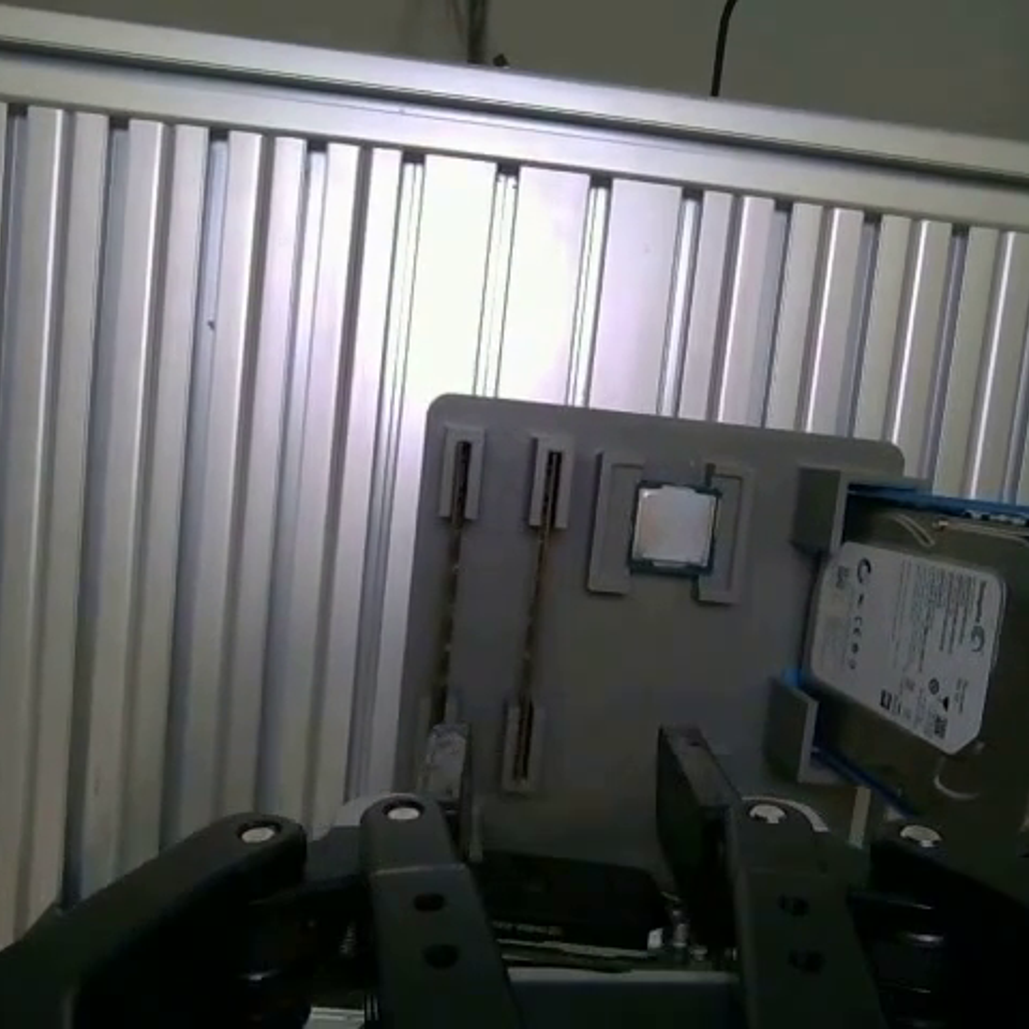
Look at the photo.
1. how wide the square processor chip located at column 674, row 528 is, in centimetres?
3.2 centimetres
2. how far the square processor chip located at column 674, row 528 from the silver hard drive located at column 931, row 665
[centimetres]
11.0 centimetres
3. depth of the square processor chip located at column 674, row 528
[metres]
0.347 metres
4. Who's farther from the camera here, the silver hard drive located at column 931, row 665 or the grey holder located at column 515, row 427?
the grey holder
